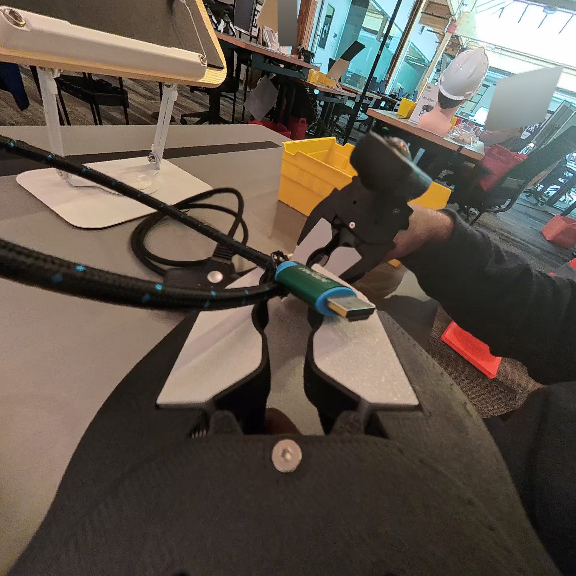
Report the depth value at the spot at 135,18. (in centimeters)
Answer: 27 centimeters.
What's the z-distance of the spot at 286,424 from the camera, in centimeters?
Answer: 20 centimeters.
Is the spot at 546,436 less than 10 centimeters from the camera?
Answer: No.
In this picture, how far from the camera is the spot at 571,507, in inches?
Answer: 6 inches.
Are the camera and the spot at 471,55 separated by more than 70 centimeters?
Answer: Yes.
